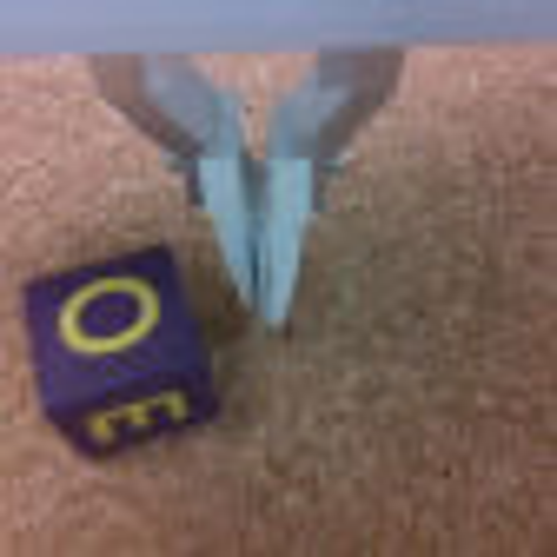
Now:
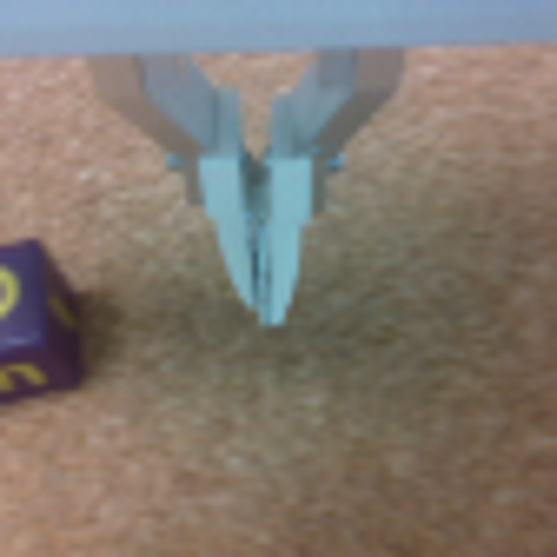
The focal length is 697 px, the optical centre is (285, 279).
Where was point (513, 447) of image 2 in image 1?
out of view
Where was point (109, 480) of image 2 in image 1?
out of view
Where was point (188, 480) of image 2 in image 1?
out of view
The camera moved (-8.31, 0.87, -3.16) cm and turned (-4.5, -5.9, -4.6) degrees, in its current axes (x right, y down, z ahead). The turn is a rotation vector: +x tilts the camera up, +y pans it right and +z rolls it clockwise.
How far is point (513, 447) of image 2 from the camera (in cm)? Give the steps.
In image 1: out of view, so can't triangulate
Depth ≈ 19.0 cm
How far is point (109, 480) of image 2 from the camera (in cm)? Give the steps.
In image 1: out of view, so can't triangulate
Depth ≈ 19.6 cm
